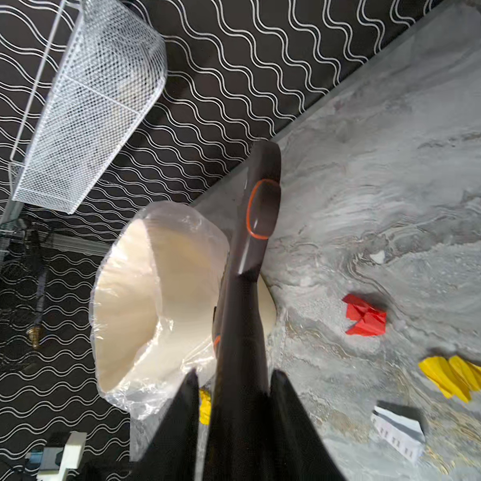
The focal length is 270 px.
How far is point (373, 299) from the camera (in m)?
0.407
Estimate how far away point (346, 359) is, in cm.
41.6
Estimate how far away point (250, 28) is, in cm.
45.1
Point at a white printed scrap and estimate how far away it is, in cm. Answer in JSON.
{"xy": [400, 429], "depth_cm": 34.9}
